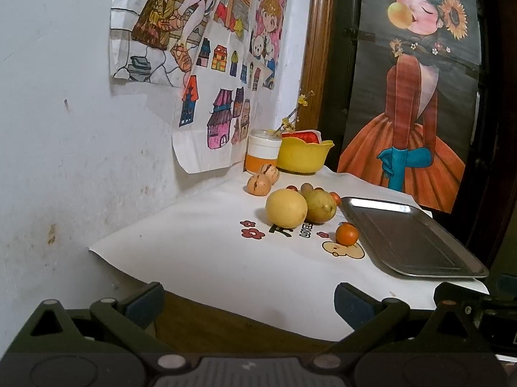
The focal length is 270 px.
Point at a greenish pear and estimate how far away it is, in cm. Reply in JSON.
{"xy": [318, 206], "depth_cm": 38.2}
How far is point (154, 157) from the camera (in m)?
0.330
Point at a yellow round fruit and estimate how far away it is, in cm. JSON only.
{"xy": [285, 208], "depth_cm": 35.4}
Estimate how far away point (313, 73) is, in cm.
77.0
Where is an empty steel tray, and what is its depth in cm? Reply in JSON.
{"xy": [408, 237], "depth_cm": 40.7}
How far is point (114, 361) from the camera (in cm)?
5.5
